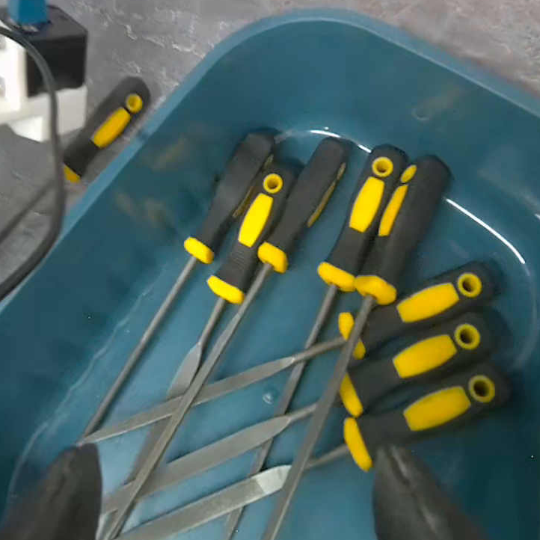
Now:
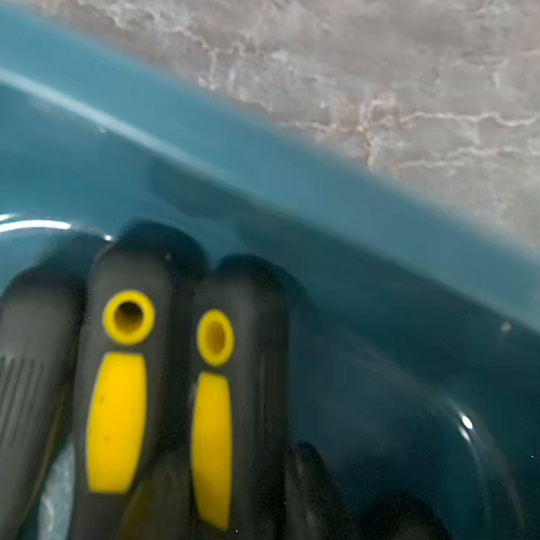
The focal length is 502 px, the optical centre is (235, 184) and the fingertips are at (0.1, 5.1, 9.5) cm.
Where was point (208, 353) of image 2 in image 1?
[403, 178]
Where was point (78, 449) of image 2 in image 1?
[347, 210]
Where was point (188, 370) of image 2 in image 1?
[395, 185]
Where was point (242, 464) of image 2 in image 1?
[403, 216]
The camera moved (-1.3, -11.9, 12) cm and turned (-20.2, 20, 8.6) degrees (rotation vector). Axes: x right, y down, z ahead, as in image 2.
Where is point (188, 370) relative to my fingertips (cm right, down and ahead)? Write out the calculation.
Match in image 1: (395, 185)
Lens distortion: small
With the camera's turn undone = (395, 185) rotated by (20.2, -20, -8.6) degrees = (203, -8)
Disparity in y = -8 - 370 = -378 px
Pixels from centre = -8 - 184 = -192 px
Depth = (focal length · move down - pixels from centre · move ahead) / disparity = (502 · (-11.9) - (-192) · 12) / (-378) = (-5973.8 - (-2304)) / (-378) = -3669.8 / (-378) = 9.7 cm
Right of the camera ≈ -0.9 cm
Down from the camera ≈ 3.4 cm
From the fingertips = (right, down, depth) - fingertips = (-0.9, 3.4, 9.7) - (0.1, 5.1, 9.5) = (-1.0, -1.7, 0.2) cm
Is that point where the fingertips would close? maybe
